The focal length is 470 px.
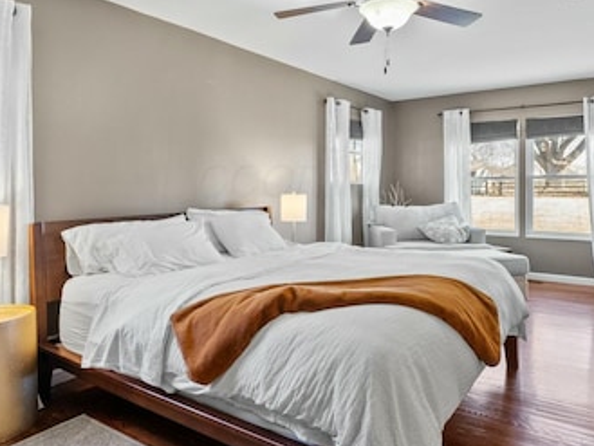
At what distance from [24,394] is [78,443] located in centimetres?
40

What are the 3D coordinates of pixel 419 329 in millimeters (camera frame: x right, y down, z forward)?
(461, 387, 1796)

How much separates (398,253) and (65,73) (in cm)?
256

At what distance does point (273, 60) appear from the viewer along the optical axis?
4.69 m

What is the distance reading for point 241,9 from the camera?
3337mm

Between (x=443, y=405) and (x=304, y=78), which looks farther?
(x=304, y=78)

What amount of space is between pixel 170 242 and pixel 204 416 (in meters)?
1.33

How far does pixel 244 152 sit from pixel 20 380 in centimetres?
256

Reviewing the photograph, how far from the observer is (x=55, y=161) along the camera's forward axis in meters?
3.01

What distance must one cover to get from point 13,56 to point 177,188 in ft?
4.86

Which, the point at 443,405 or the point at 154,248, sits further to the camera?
the point at 154,248

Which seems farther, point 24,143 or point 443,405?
point 24,143

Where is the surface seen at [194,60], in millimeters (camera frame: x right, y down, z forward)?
(-852, -1368, 3870)

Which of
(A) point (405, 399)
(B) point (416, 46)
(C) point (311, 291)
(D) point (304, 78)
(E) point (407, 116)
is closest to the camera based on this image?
(A) point (405, 399)

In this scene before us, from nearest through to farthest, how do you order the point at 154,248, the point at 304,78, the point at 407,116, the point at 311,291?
the point at 311,291 → the point at 154,248 → the point at 304,78 → the point at 407,116

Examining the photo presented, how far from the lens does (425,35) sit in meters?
3.86

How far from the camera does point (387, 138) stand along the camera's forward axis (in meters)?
6.74

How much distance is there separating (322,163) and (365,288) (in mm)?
3329

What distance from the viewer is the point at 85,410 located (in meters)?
2.79

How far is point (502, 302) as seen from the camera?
2.64m

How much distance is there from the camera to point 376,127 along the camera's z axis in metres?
6.08

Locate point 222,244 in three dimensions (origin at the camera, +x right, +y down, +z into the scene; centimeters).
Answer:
(-56, 15, 366)

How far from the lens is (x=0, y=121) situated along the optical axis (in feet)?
8.63
